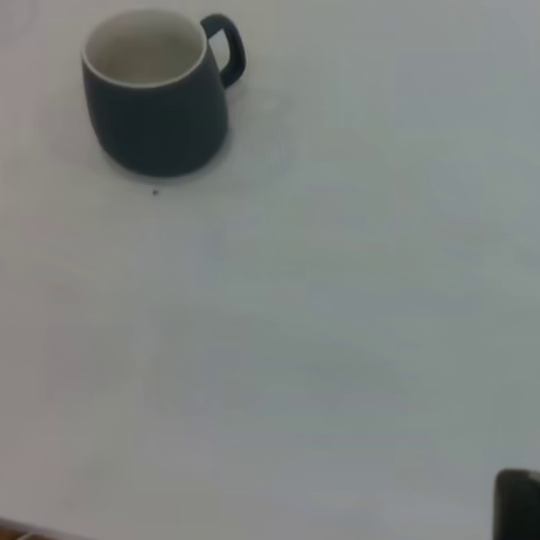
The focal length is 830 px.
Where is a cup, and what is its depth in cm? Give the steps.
Position in the image: (155, 84)
Edges: (163, 10), (163, 176)
Size in the image = 176 − 10 = 166 px
Physical size ≈ 11.1 cm
Depth = focal length × physical size / size in the image = 830 × 11.1 / 166 = 55.5 cm
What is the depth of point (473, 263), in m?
0.572
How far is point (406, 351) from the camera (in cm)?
53.3
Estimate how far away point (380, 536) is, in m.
0.469
